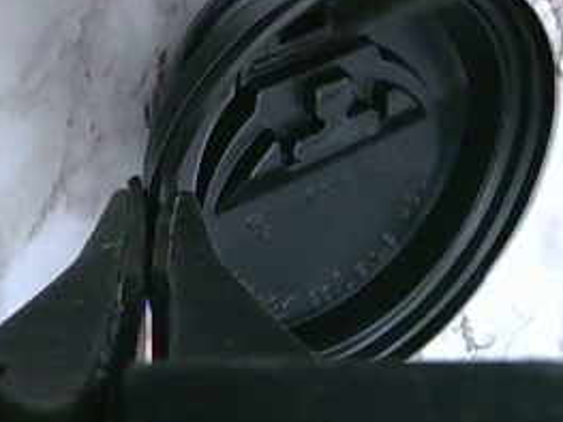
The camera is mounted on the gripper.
depth of the spot at pixel (52, 127)
[1] 214 mm
[2] 122 mm
[1] 214 mm
which is nearer, the spot at pixel (200, 131) or the spot at pixel (491, 328)
[1] the spot at pixel (200, 131)
[2] the spot at pixel (491, 328)
[1] the spot at pixel (200, 131)
Depth to the spot at pixel (403, 82), please.
[1] 93 mm
[2] 167 mm
[2] 167 mm
Find the depth of the spot at pixel (37, 56).
[1] 120 mm
[2] 208 mm
[2] 208 mm
